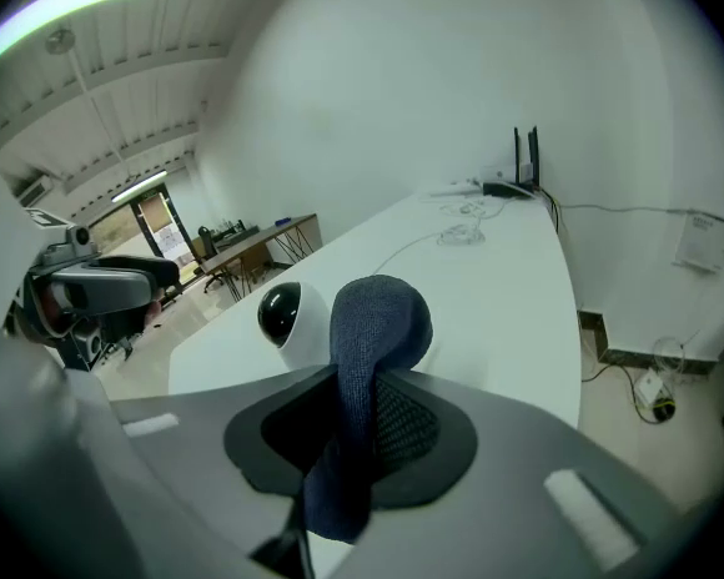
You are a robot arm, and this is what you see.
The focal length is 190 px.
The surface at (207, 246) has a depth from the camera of 2.6 metres.
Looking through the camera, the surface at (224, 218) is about 2.7 metres away.
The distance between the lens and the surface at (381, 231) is 0.4 metres.
